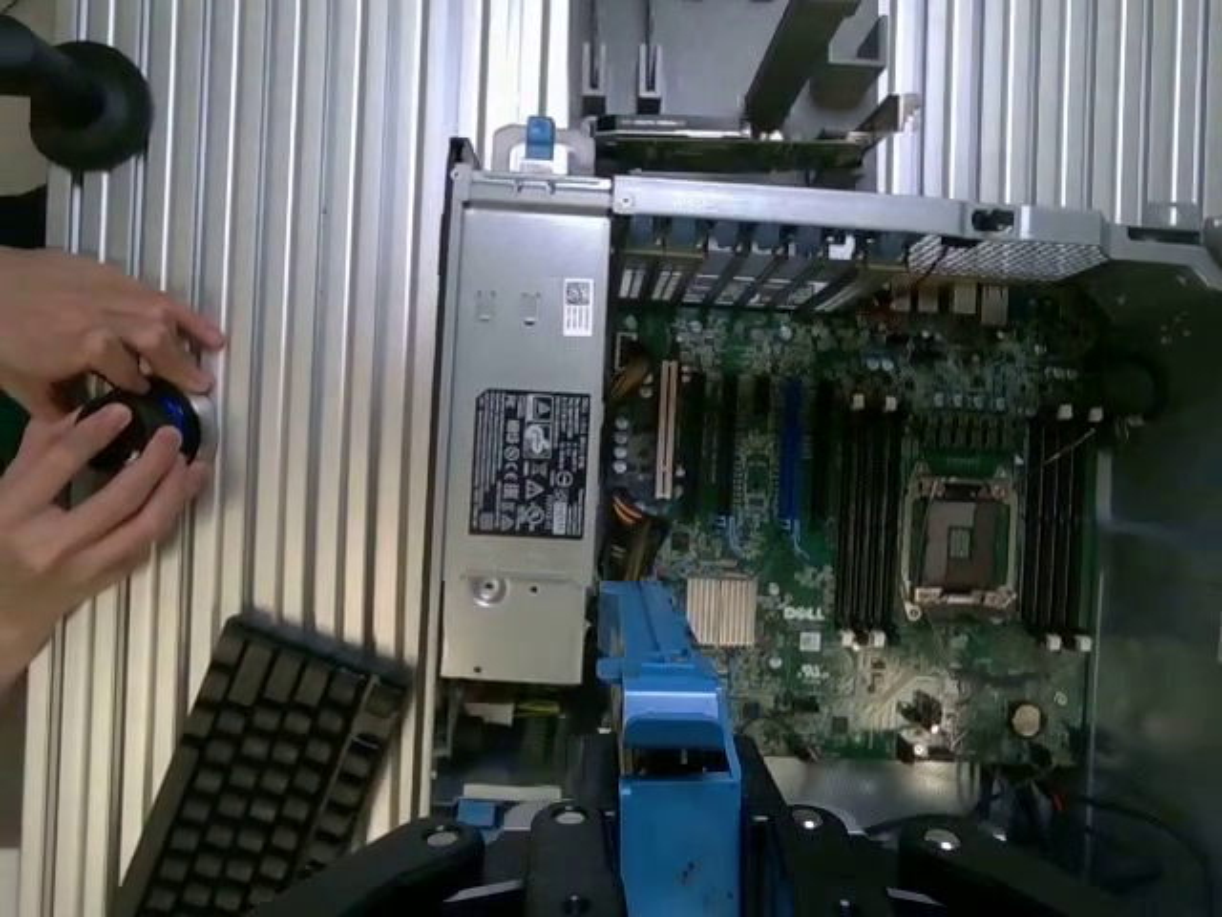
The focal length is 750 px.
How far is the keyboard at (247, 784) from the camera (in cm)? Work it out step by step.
Actual span: about 12.3 cm
Endpoints: (173, 755), (361, 829)
Apparent span = sqrt((361 - 173)^2 + (829 - 755)^2) = 202 px
Depth = focal length * actual span / apparent span = 750 * 12.3 / 202 = 45.7 cm
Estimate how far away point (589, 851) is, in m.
0.101
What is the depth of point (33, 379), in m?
0.440
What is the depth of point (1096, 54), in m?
0.514
